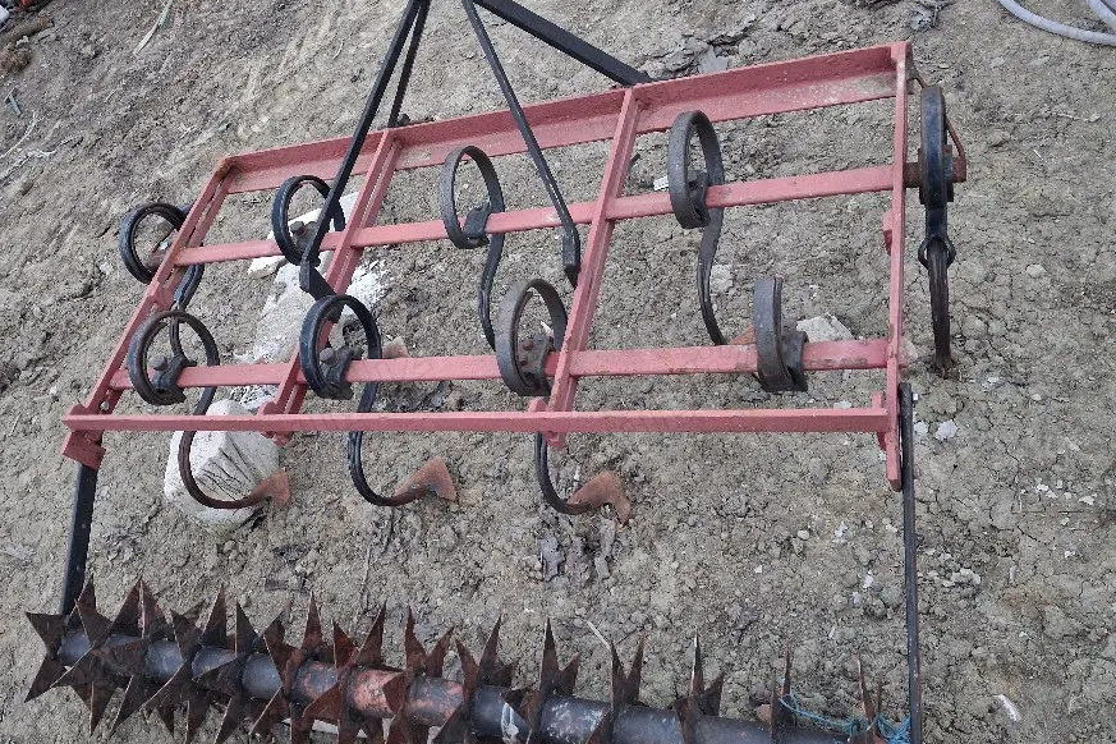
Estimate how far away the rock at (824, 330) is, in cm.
195.7
